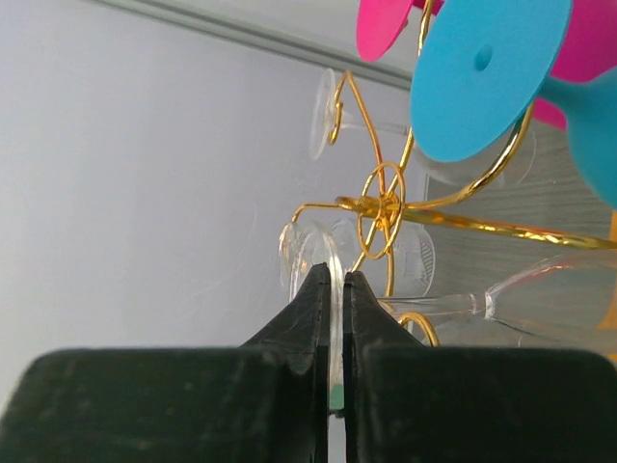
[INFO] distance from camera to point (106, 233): 68cm.
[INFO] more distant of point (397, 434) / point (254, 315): Point (254, 315).
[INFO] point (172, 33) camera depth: 70cm.
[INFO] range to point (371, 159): 82cm.
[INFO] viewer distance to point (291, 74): 76cm.
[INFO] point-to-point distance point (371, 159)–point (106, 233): 48cm.
